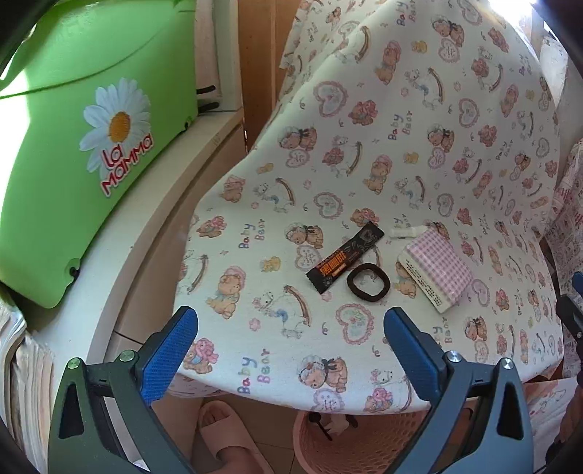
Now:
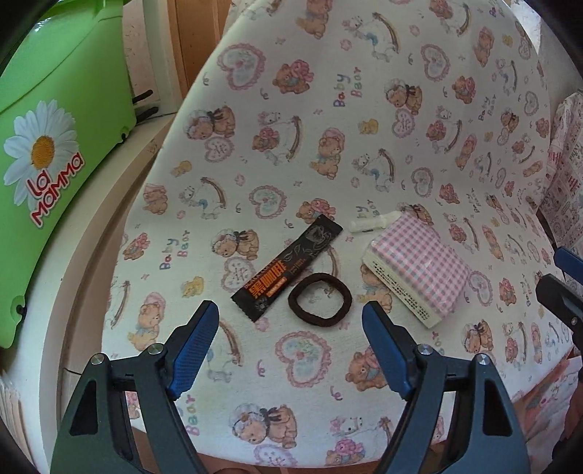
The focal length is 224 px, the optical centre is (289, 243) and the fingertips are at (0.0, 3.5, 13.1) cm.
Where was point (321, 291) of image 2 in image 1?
[368, 277]
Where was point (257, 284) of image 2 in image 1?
[326, 266]
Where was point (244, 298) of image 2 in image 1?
[315, 275]
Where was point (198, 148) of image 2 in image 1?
[283, 155]
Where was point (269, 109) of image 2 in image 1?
[342, 134]
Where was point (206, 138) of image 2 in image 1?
[292, 148]
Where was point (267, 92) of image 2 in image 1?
[343, 121]
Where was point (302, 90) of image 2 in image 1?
[367, 123]
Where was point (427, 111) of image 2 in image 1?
[456, 150]
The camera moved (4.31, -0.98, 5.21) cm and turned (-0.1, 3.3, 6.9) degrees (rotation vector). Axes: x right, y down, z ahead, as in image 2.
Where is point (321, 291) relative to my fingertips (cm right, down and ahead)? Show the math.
Same point in image 1: (368, 277)
Lens distortion: too large to triangulate
Depth by eye ≈ 14.7 cm
Right of the camera ≈ 2.1 cm
Down from the camera ≈ 3.3 cm
From the fingertips = (right, down, depth) - fingertips = (2.1, 3.3, 14.7) - (0.0, 3.5, 13.1) = (2.1, -0.2, 1.6) cm
Would closing now pinch that exact spot? no
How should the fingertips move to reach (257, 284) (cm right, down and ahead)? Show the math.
Same point in image 1: (326, 266)
Lens distortion: small
Without the rotation = (326, 266) rotated by (0.1, -3.3, -6.9) degrees = (315, 262)
Shift in x = 315 - 257 = 58 px
Pixels from centre = 315 - 289 = 26 px
Depth = (focal length * move right - pixels from centre * move ahead) / shift = (224 * 4.31 - 26 * 5.21) / 58 = (965.44 - 135.46) / 58 = 829.98 / 58 = 14.3 cm
Right of the camera = (x - centre x) * depth / focal length = (257 - 289) * 14.3 / 224 = -2.0 cm
Down from the camera = (y - centre y) * depth / focal length = (284 - 243) * 14.3 / 224 = 2.6 cm
From the fingertips = (right, down, depth) - fingertips = (-2.0, 2.6, 14.3) - (0.0, 3.5, 13.1) = (-2.0, -0.9, 1.2) cm
Would closing now pinch that exact spot? maybe
